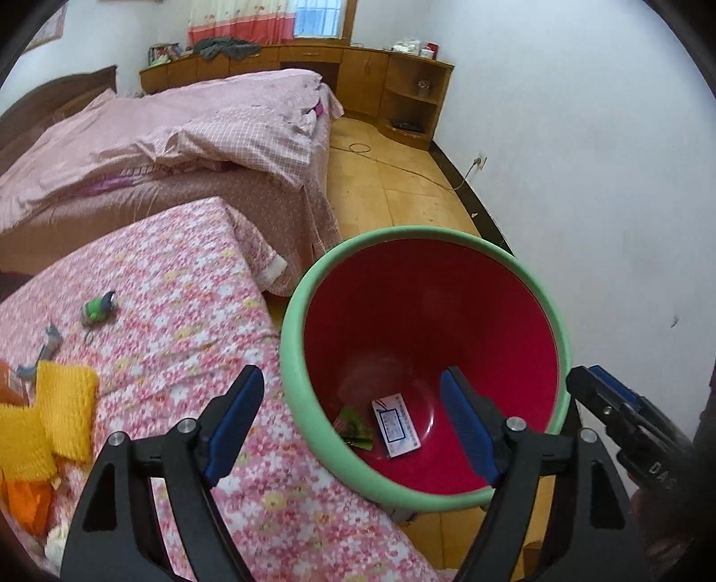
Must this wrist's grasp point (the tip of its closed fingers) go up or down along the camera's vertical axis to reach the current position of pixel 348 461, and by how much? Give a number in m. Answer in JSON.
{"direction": "down", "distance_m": 0.051}

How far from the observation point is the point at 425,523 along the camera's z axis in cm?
52.4

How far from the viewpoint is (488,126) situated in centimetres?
118.5

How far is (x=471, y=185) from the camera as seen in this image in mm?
1429

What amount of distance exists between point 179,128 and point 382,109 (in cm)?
217.3

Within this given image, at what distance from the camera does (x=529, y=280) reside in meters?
0.23

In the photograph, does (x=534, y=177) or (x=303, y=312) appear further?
(x=534, y=177)

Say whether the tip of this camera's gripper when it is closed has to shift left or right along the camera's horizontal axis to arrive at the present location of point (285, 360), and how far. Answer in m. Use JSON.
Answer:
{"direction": "left", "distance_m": 0.040}

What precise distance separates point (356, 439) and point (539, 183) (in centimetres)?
115.0

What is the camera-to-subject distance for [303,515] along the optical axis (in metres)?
0.12

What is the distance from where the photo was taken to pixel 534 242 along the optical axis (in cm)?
95.3

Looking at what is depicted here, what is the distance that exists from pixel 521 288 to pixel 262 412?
255mm

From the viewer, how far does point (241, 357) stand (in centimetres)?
17.2

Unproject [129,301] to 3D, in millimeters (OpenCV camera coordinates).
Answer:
(-199, 5, 184)

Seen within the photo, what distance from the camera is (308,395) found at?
0.14 m

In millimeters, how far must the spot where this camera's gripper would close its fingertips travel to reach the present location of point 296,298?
72

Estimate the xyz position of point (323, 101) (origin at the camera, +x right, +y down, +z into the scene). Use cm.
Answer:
(-16.3, -102.8, 118.4)

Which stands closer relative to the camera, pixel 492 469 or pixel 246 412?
pixel 492 469

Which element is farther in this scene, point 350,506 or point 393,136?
point 393,136

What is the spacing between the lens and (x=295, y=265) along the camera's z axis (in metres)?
0.68

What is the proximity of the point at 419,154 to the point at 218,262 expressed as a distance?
215.2 centimetres

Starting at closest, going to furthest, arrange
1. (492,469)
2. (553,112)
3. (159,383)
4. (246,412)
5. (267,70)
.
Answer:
(492,469) → (246,412) → (159,383) → (553,112) → (267,70)

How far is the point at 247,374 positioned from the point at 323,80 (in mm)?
2979

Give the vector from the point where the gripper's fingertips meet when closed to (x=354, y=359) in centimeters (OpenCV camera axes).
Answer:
(0.0, 5.0, 23.6)

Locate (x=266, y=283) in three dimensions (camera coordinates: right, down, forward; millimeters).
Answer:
(-144, -21, 436)

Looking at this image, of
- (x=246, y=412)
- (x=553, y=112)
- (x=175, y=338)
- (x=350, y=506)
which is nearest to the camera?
(x=246, y=412)

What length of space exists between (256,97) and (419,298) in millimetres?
1030
